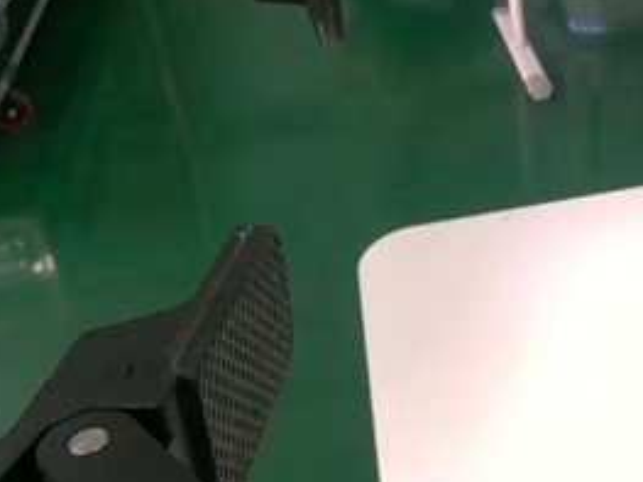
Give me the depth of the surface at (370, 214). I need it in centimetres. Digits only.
239.2

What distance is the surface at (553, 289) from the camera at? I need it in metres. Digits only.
0.856

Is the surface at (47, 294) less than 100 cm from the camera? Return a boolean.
false

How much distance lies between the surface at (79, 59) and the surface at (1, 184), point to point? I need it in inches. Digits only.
26.4

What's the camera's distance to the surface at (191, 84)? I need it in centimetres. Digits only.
303.9

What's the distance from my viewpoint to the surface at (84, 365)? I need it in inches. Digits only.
4.7

